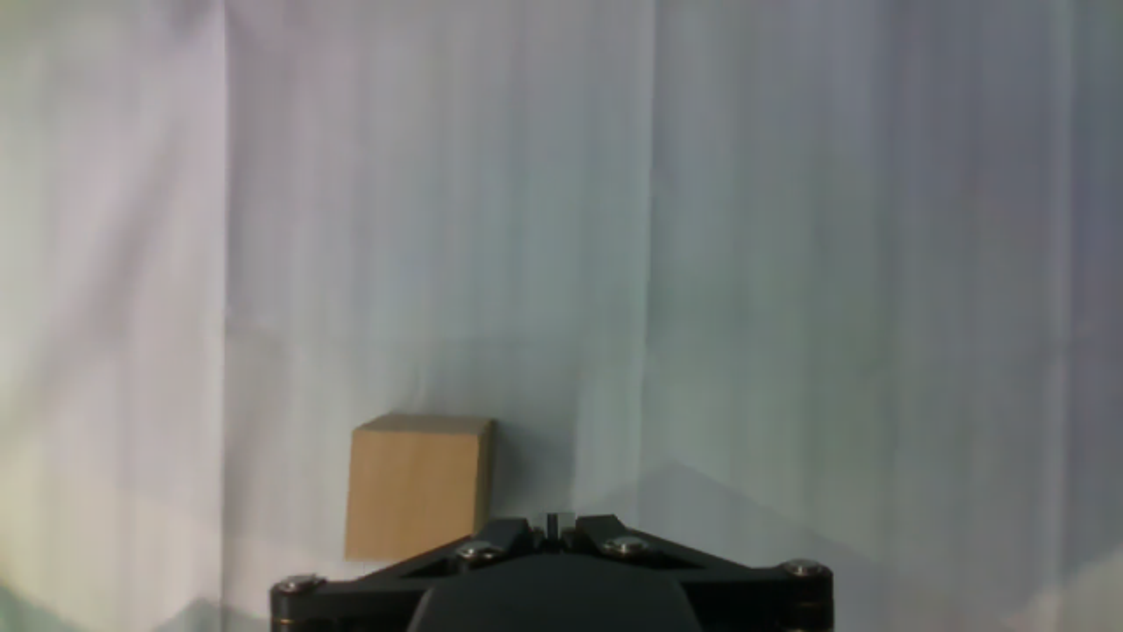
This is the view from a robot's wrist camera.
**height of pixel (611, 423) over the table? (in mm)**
Its height is 0 mm.

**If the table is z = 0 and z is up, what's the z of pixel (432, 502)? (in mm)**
Its height is 57 mm.

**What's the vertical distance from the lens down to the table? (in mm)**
The camera is at 406 mm.

